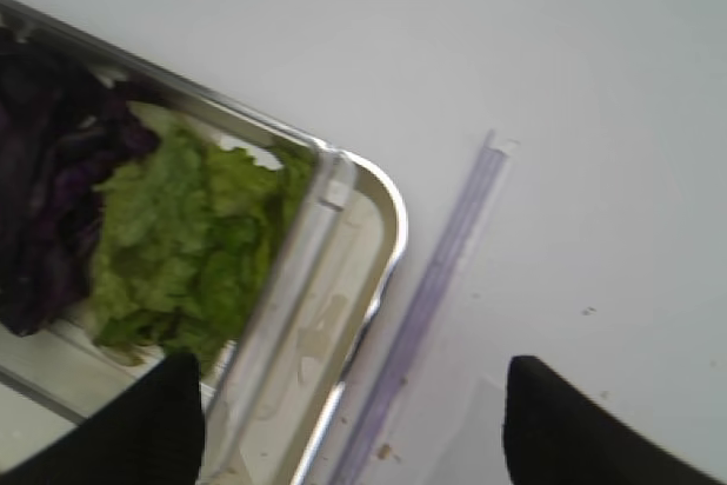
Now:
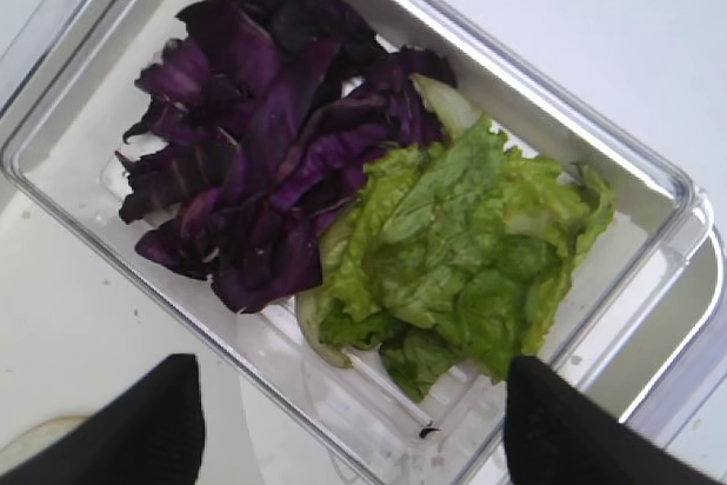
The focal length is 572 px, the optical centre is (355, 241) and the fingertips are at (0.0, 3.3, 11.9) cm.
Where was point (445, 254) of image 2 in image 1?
[172, 246]
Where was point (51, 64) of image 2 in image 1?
out of view
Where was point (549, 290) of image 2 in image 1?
[260, 256]
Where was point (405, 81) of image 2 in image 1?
[124, 110]
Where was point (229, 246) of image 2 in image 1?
[5, 281]
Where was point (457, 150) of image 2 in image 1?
[160, 157]
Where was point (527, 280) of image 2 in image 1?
[239, 252]
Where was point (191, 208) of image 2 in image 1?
out of view
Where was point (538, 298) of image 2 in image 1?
[252, 265]
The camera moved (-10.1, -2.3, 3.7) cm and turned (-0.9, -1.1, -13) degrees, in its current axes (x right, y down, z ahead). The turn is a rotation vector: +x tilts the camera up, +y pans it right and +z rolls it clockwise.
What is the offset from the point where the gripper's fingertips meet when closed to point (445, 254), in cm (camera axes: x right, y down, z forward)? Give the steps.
Same point in image 1: (172, 246)
Lens distortion: small
With the camera's turn undone = (172, 246) rotated by (0.9, 1.1, 13) degrees = (188, 197)
Disparity in x = 188 − 445 = -257 px
Pixels from centre = 188 − 355 = -167 px
Depth = (focal length × move right − pixels from centre × move ahead) / disparity = (572 × (-10.1) − (-167) × 3.7) / (-257) = (-5777.2 − (-617.9)) / (-257) = -5159.3 / (-257) = 20.1 cm
Right of the camera = (x − centre x) × depth / focal length = (445 − 355) × 20.1 / 572 = 3.2 cm
Down from the camera = (y − centre y) × depth / focal length = (254 − 241) × 20.1 / 572 = 0.5 cm
From the fingertips = (right, down, depth) − fingertips = (3.2, 0.5, 20.1) − (0.0, 3.3, 11.9) = (3.2, -2.8, 8.2) cm
Would the fingertips close on that exact spot? no
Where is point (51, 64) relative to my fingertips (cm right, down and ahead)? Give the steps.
Same point in image 1: out of view, so can't triangulate
Depth ≈ 23.1 cm
Right of the camera ≈ -12.1 cm
Down from the camera ≈ -7.1 cm
From the fingertips = (right, down, depth) − fingertips = (-12.1, -7.1, 23.1) − (0.0, 3.3, 11.9) = (-12.1, -10.4, 11.2) cm
Would the fingertips close on that exact spot? no
